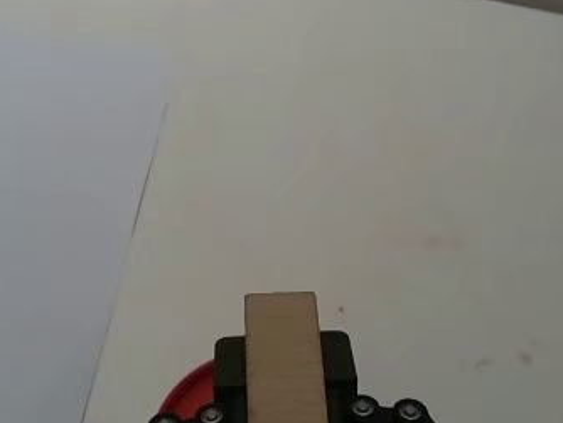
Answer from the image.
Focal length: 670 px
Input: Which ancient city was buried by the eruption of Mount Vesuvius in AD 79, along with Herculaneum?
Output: Pompeii
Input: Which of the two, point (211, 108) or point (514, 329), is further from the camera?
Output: point (211, 108)
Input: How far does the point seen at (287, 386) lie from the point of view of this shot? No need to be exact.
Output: around 15 centimeters
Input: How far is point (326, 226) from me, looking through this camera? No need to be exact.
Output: around 25 centimeters
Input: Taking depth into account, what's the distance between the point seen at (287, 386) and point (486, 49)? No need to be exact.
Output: around 24 centimeters
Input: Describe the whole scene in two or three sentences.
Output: A dark gripper at the bottom of the view holds a tan, wood-like block above a pale surface with a few faint smudges. Part of a round red object shows behind the gripper on its left side. A sheet that looks like white paper lies along the left of the view.
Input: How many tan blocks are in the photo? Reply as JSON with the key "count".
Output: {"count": 1}
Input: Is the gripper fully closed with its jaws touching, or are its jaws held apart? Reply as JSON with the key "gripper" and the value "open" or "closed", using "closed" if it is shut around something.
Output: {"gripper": "closed"}
